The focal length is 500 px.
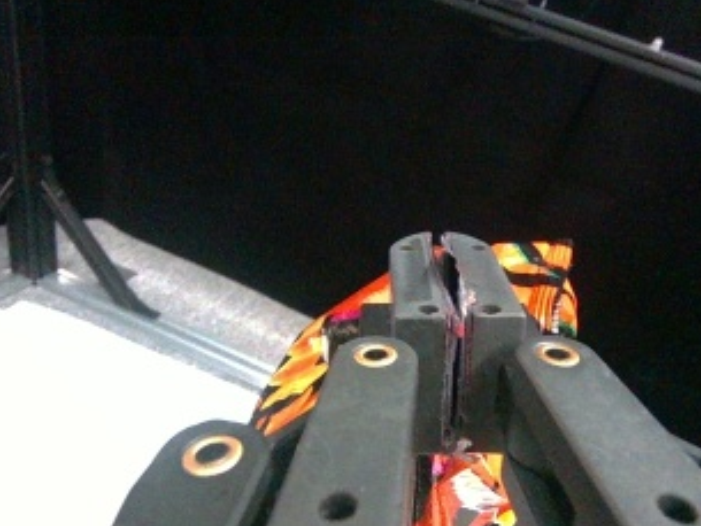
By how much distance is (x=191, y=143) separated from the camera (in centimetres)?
127.0

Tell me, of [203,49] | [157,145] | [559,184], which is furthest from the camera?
[157,145]

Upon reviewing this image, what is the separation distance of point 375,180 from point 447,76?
27.7 cm

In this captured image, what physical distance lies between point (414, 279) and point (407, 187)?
41.30 inches

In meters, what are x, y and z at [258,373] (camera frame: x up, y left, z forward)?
(-0.292, 0.240, 1.348)

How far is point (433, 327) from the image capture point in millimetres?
81

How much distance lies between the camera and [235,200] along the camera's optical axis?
1306mm

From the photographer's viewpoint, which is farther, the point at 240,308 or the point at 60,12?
the point at 240,308

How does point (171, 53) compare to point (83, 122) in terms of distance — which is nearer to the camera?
point (171, 53)

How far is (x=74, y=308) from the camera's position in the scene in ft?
4.515

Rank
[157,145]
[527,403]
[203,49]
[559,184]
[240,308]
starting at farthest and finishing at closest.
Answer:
[240,308] > [157,145] > [203,49] > [559,184] > [527,403]

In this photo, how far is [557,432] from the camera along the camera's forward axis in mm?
59

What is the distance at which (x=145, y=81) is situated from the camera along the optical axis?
1.228 metres

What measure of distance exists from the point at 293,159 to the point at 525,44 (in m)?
0.566

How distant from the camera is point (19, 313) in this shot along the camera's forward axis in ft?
1.499

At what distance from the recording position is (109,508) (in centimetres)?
33.7

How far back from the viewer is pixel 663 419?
116.5 cm

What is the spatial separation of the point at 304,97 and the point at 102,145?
0.610 m

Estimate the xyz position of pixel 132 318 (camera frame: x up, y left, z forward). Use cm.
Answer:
(-14.9, 58.7, 140.0)

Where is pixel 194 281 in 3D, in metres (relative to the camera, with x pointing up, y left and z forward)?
(-0.057, 0.484, 1.605)

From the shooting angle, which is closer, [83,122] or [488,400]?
[488,400]

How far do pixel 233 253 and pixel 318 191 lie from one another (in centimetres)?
33.5

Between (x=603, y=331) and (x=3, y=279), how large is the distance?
1.542 metres
